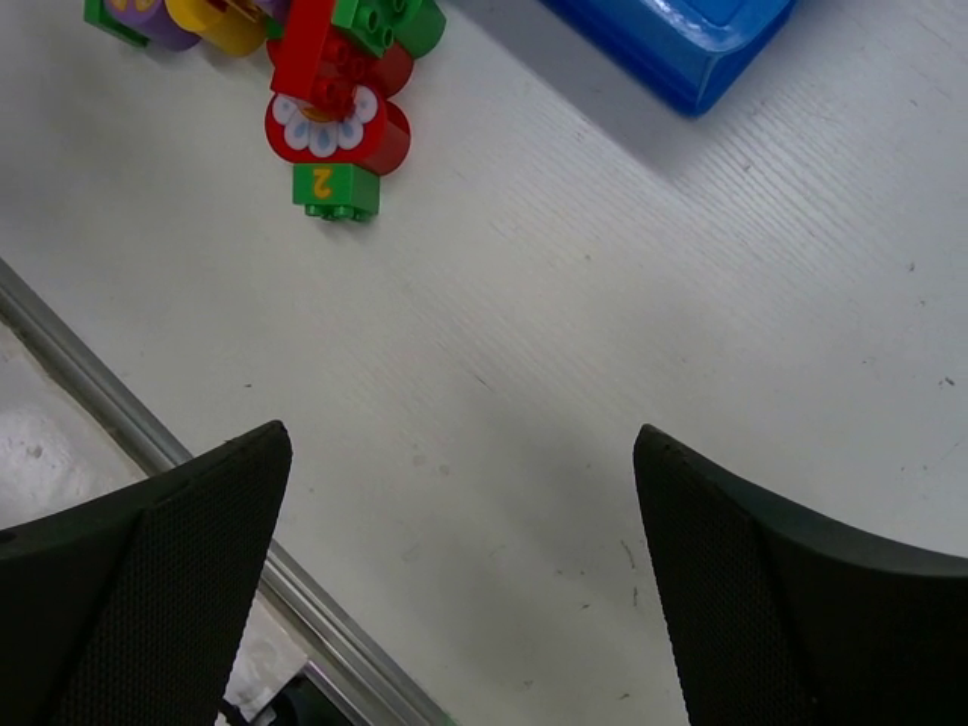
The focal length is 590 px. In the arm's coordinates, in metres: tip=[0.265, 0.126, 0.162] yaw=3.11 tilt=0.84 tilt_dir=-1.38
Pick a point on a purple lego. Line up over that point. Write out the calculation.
Purple lego: pixel (159, 23)
Spot straight below the gripper: (544, 382)
Offset right in the image ≈ -0.196 m
Offset up in the image ≈ 0.182 m
Image right, in the arm's axes = (cos(yaw), sin(yaw)) = (cos(3.11), sin(3.11)) = (-1.000, 0.032)
Image up, in the arm's axes = (-sin(yaw), cos(yaw)) = (-0.032, -1.000)
Move = offset right × image right + offset up × image up = -0.196 × (-1.000, 0.032) + 0.182 × (-0.032, -1.000) = (0.190, -0.188) m
Target = tip + move = (0.265, 0.126) + (0.190, -0.188) = (0.455, -0.062) m
Length of the move = √(0.190² + (-0.188)²) = 0.267 m
Already lined up (within 0.02 m)? 0.267 ≥ 0.02, so no
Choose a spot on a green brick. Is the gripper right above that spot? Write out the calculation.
Green brick: pixel (335, 192)
Spot straight below the gripper: (544, 382)
Offset right in the image ≈ -0.095 m
Offset up in the image ≈ 0.089 m
Image right, in the arm's axes = (cos(yaw), sin(yaw)) = (cos(3.11), sin(3.11)) = (-1.000, 0.032)
Image up, in the arm's axes = (-sin(yaw), cos(yaw)) = (-0.032, -1.000)
Move = offset right × image right + offset up × image up = -0.095 × (-1.000, 0.032) + 0.089 × (-0.032, -1.000) = (0.092, -0.092) m
Target = tip + move = (0.265, 0.126) + (0.092, -0.092) = (0.357, 0.034) m
Length of the move = √(0.092² + (-0.092)²) = 0.130 m
Lined up (within 0.02 m)? 0.130 ≥ 0.02, so no
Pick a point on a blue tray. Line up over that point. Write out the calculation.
Blue tray: pixel (687, 49)
Spot straight below the gripper: (544, 382)
Offset right in the image ≈ 0.058 m
Offset up in the image ≈ 0.127 m
Image right, in the arm's axes = (cos(yaw), sin(yaw)) = (cos(3.11), sin(3.11)) = (-1.000, 0.032)
Image up, in the arm's axes = (-sin(yaw), cos(yaw)) = (-0.032, -1.000)
Move = offset right × image right + offset up × image up = 0.058 × (-1.000, 0.032) + 0.127 × (-0.032, -1.000) = (-0.062, -0.125) m
Target = tip + move = (0.265, 0.126) + (-0.062, -0.125) = (0.203, 0.001) m
Length of the move = √((-0.062)² + (-0.125)²) = 0.140 m
Already lined up (within 0.02 m)? 0.140 ≥ 0.02, so no
